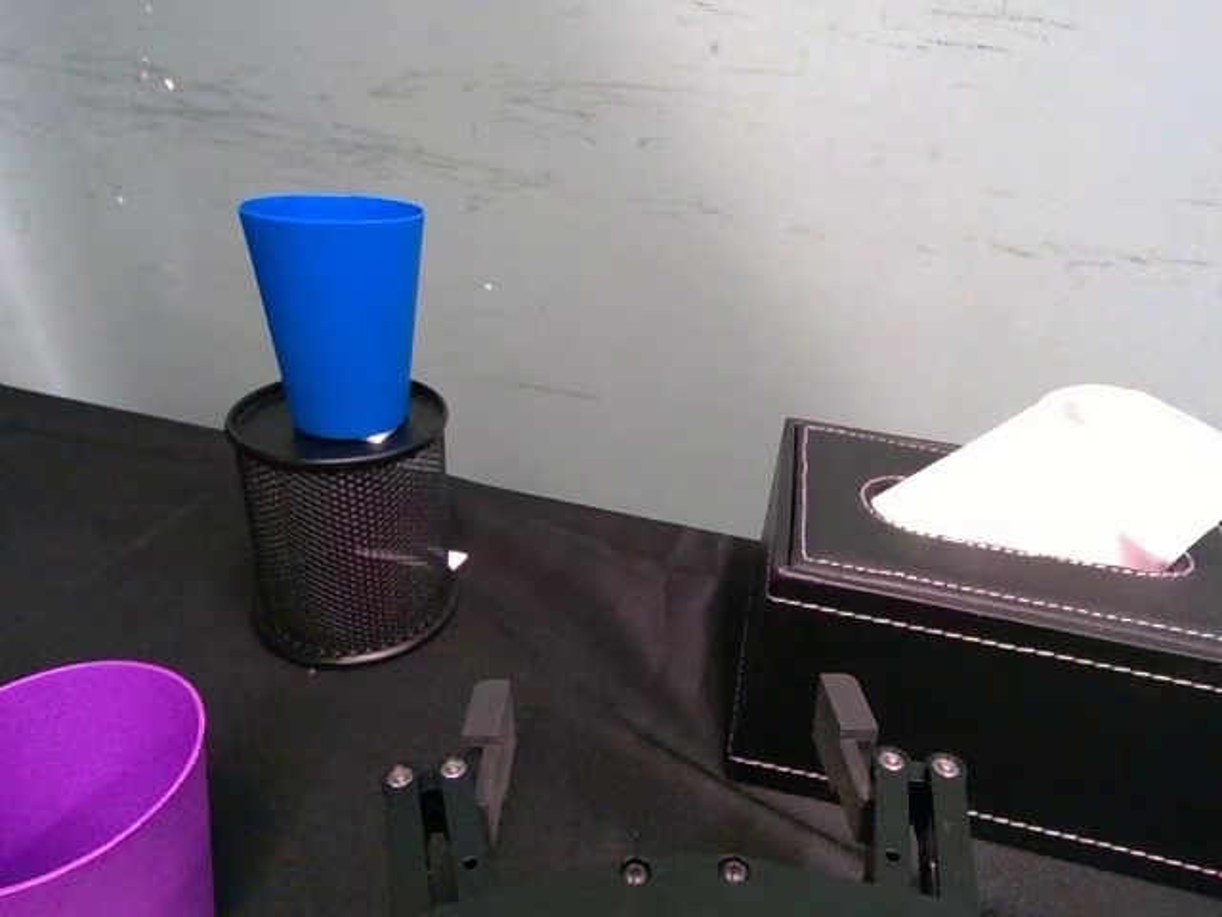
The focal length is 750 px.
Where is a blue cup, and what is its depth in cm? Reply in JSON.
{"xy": [338, 312], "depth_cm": 25.6}
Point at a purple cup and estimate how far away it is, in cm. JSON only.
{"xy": [86, 788], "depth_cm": 20.0}
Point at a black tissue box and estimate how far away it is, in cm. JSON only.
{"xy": [993, 650], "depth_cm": 22.2}
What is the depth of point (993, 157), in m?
0.53
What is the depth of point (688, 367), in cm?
66.6
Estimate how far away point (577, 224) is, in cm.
63.7
